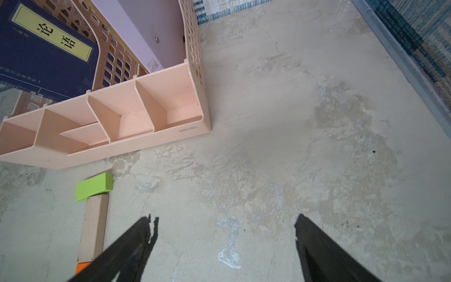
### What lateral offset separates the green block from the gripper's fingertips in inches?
Left by 8.8 inches.

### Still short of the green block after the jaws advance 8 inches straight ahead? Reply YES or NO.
NO.

